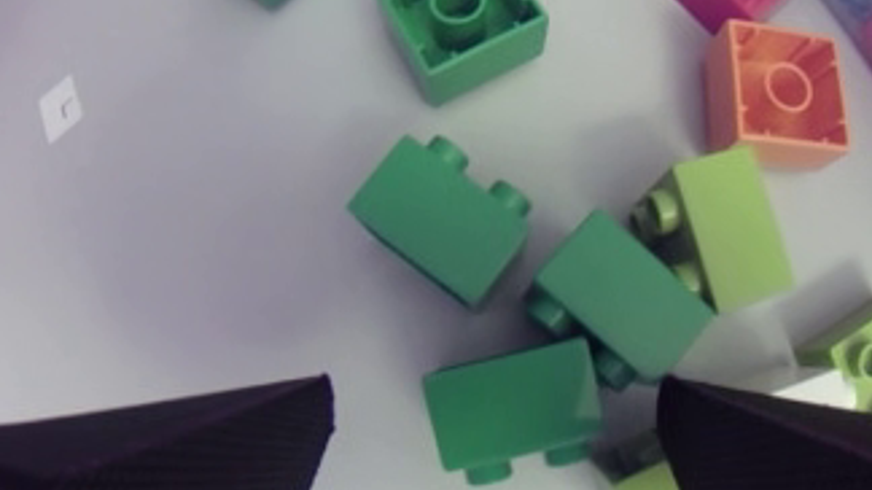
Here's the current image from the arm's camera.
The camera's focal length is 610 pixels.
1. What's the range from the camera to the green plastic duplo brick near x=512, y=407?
approx. 11.0 cm
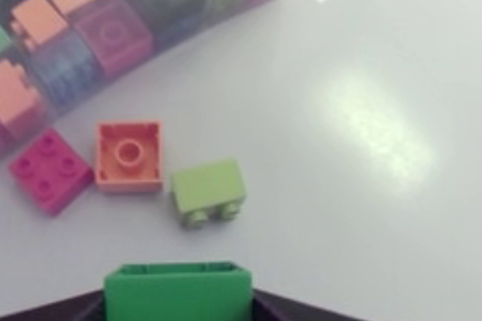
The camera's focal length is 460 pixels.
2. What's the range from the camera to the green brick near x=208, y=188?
approx. 20.6 cm
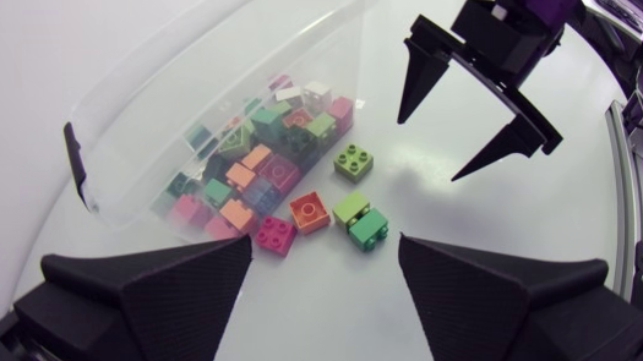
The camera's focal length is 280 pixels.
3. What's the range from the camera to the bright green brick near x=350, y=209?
approx. 25.4 cm
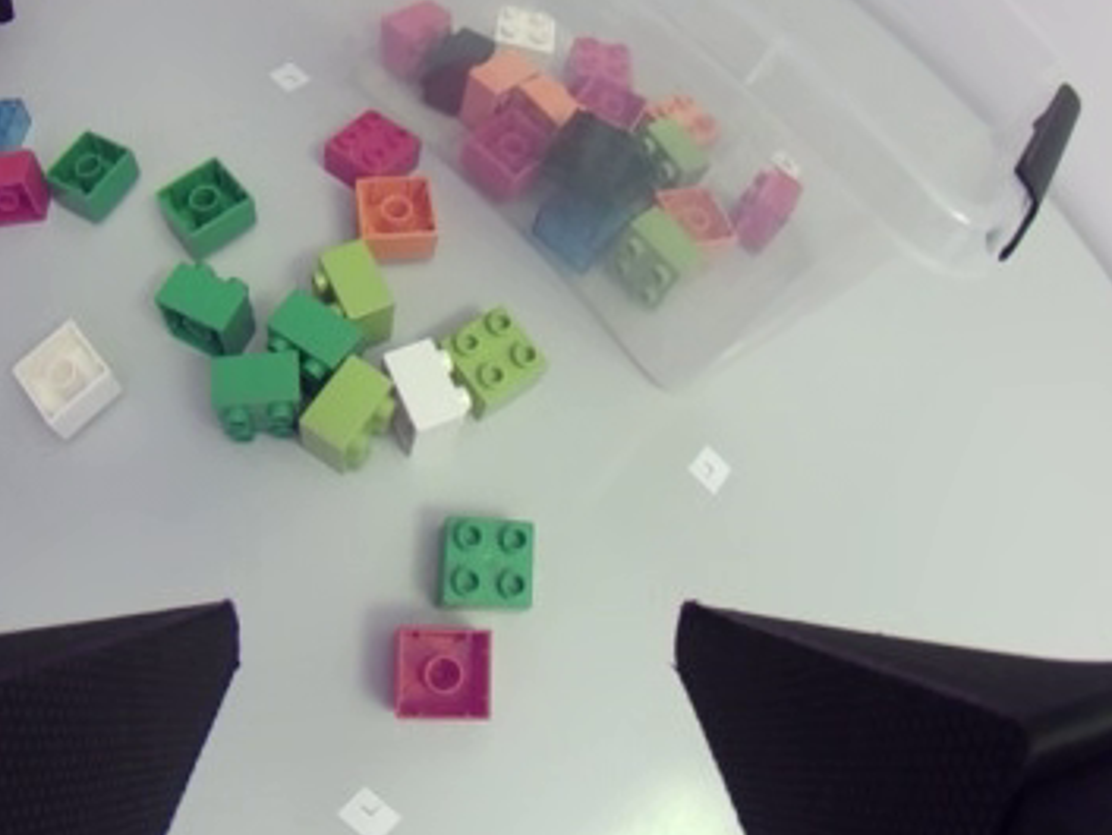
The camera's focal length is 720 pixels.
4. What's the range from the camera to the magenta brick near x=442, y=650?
approx. 24.3 cm
